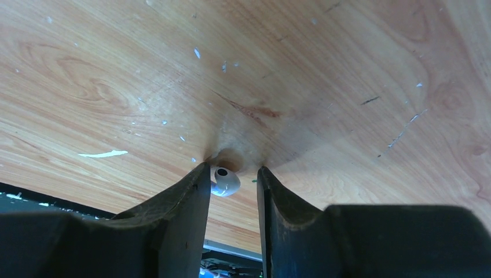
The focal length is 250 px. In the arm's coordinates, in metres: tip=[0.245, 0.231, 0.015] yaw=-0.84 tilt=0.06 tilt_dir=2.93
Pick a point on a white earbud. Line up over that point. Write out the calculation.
White earbud: pixel (226, 187)
Spot straight below the gripper: (233, 167)
Offset right in the image: about -0.005 m
Offset up in the image: about -0.007 m
Image right, in the arm's axes = (cos(yaw), sin(yaw)) = (cos(-0.84), sin(-0.84)) = (0.667, -0.745)
Image up, in the arm's axes = (-sin(yaw), cos(yaw)) = (0.745, 0.667)
Move = offset right * image right + offset up * image up = -0.005 * (0.667, -0.745) + (-0.007) * (0.745, 0.667) = (-0.009, -0.001) m
Goal = tip + move = (0.245, 0.231) + (-0.009, -0.001) = (0.236, 0.230) m
Length of the move = sqrt((-0.009)^2 + (-0.001)^2) = 0.009 m
Lined up to begin with (within 0.02 m)? 0.009 < 0.02, so yes
